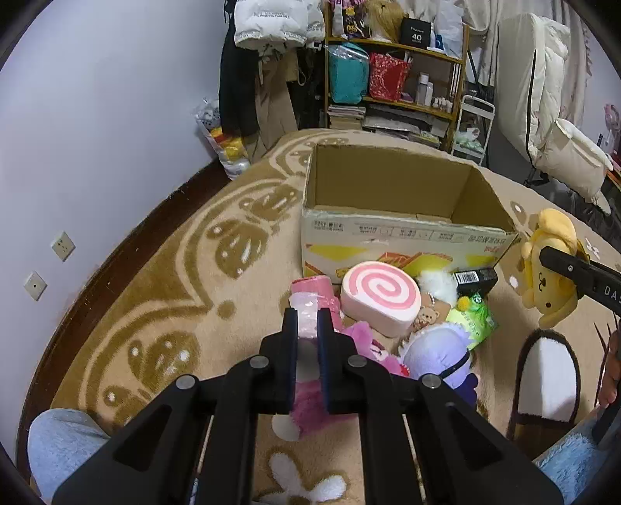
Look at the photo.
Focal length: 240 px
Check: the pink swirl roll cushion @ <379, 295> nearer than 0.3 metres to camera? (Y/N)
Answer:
Y
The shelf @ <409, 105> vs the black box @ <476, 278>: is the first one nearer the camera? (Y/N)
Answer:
N
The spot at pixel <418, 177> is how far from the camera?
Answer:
approx. 310 millimetres
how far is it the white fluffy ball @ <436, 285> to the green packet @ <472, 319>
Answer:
approx. 61 millimetres
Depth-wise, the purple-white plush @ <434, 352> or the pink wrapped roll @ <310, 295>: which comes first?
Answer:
the purple-white plush
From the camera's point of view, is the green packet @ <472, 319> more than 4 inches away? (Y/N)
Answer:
Y
